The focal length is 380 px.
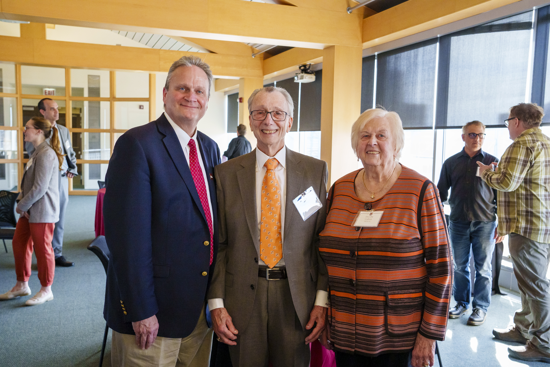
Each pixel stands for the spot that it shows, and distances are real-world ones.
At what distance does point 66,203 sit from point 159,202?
422 cm

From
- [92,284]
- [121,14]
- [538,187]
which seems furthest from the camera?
[121,14]

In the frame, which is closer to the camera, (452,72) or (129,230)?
(129,230)

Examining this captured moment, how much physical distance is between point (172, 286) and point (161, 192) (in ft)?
1.33

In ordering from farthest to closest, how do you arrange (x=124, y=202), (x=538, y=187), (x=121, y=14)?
(x=121, y=14), (x=538, y=187), (x=124, y=202)

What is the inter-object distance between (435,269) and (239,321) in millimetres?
860

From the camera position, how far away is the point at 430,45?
18.3 ft

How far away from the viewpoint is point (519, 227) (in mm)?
3121

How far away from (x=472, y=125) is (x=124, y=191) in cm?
345

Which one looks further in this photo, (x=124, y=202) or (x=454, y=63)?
(x=454, y=63)

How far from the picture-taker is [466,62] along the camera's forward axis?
16.3 ft

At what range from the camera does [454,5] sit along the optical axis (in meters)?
4.68

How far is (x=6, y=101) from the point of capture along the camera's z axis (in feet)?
36.0

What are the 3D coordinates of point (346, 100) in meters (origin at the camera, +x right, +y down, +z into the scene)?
(1.22, -1.41, 6.52)

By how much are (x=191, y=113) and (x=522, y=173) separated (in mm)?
2701

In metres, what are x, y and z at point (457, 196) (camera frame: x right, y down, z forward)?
(1.86, 0.13, 3.91)

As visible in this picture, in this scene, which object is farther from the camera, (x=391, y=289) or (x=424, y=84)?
(x=424, y=84)

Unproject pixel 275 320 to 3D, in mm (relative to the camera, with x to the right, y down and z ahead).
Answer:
(4, 603, 1695)

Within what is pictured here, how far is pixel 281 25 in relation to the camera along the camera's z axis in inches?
235

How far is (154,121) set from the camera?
5.70ft

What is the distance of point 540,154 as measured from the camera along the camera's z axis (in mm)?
3041

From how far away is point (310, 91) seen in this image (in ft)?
29.6

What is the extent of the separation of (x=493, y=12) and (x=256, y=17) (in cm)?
318
